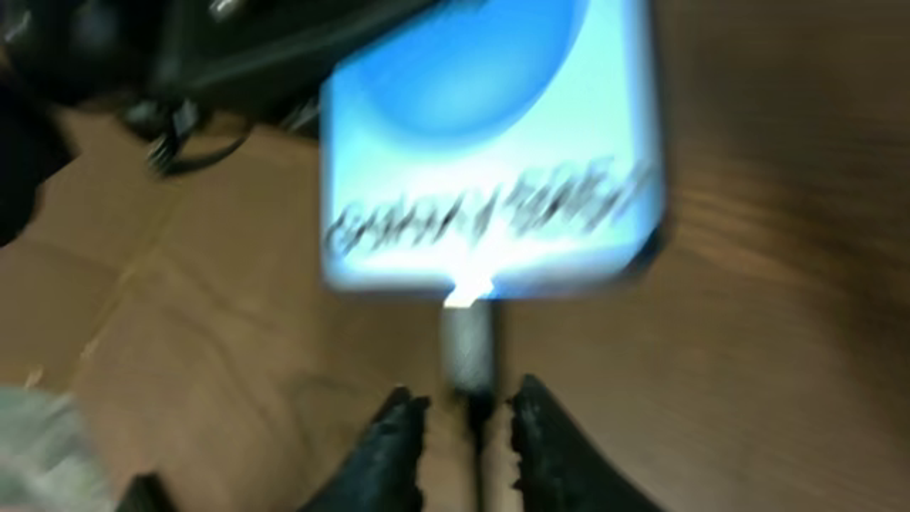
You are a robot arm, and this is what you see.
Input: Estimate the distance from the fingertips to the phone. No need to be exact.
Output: 5 cm
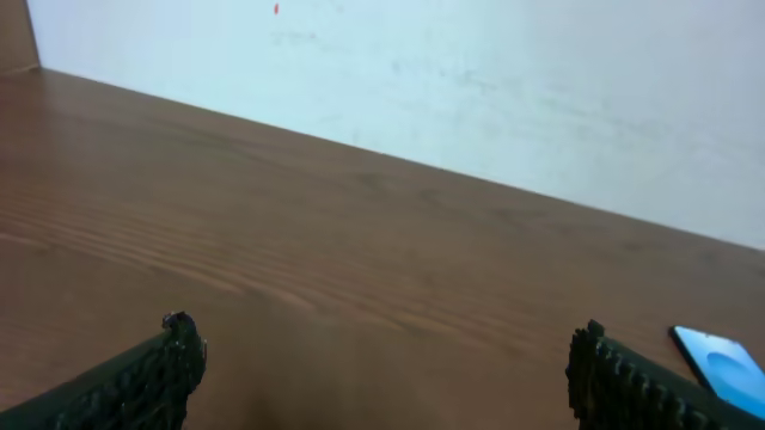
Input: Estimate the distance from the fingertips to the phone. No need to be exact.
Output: 44 cm
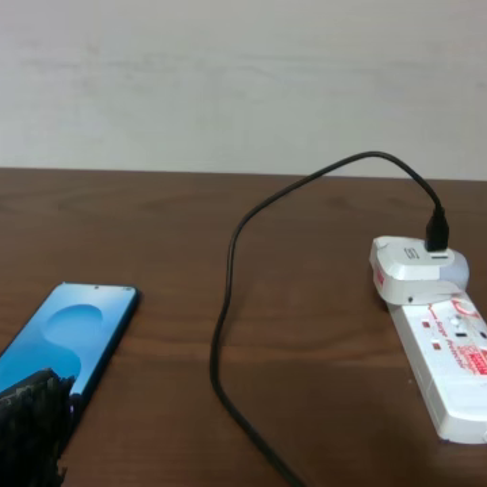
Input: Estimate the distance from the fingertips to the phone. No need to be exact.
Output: 26 cm
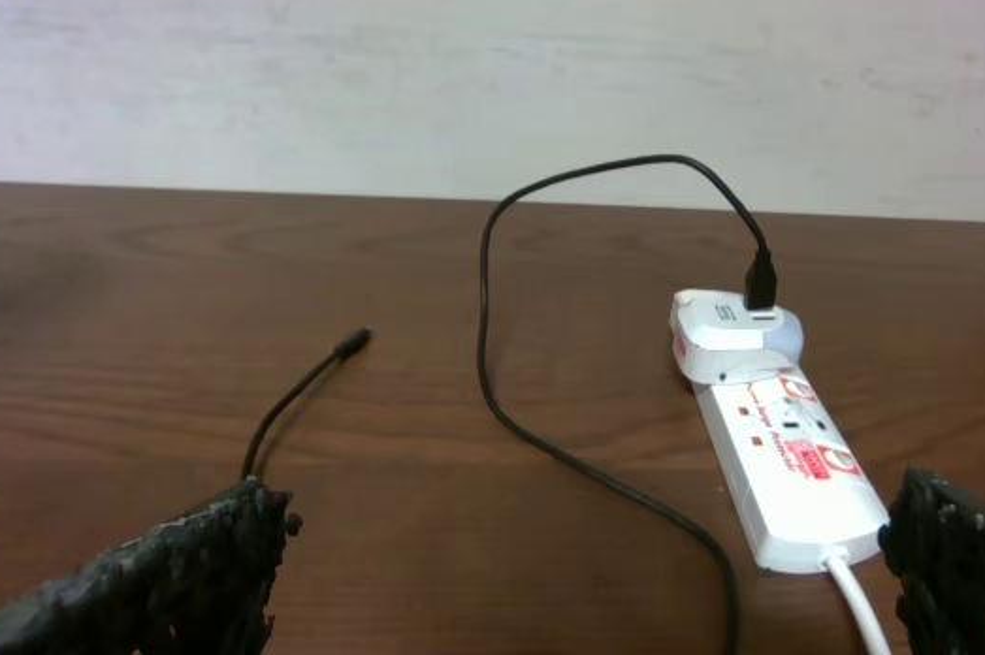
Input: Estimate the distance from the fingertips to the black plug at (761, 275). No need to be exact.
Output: 27 cm
